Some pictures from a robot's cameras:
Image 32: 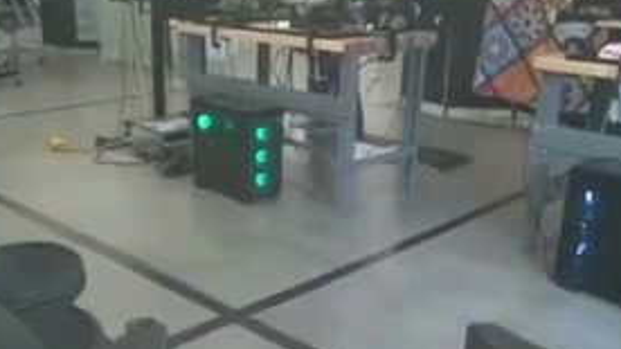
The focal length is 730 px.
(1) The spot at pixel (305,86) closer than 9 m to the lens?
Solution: yes
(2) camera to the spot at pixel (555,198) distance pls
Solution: 3.18 m
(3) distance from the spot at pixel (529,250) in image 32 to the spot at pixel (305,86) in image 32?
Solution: 1.34 m
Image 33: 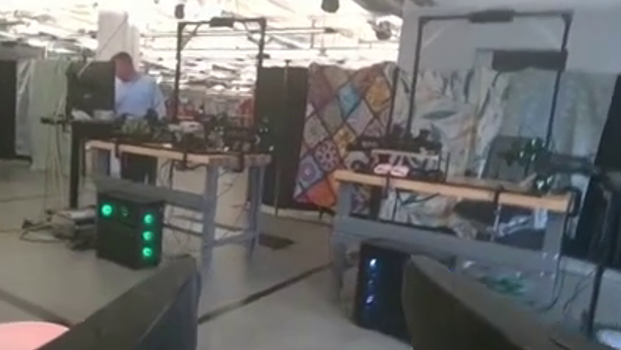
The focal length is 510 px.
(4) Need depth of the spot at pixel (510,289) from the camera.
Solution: 2.97 m
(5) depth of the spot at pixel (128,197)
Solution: 3.42 m
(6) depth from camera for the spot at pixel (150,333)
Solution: 0.07 m
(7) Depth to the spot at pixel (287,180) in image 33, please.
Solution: 5.28 m
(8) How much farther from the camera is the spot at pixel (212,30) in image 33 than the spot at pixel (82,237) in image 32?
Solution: 1.31 m
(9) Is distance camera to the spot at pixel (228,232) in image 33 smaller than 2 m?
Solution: no
